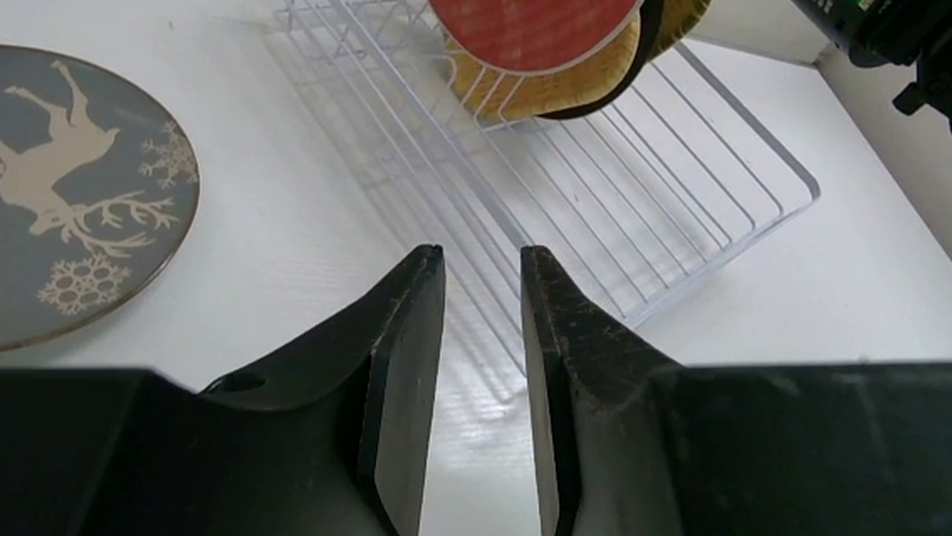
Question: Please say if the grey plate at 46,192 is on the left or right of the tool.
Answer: Left

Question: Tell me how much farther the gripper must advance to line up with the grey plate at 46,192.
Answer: Approximately 15.3 centimetres

